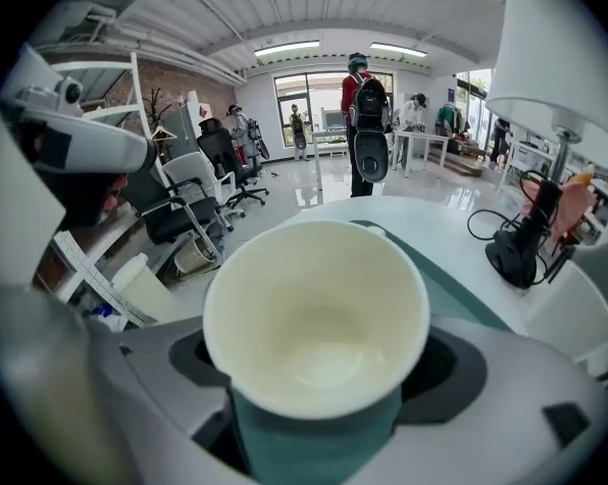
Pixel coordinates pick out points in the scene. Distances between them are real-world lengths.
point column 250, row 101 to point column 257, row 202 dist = 3.62m
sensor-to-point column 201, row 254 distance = 1.08m
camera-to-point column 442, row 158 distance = 1.85m
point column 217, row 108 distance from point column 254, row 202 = 2.84m
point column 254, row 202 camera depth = 2.10m
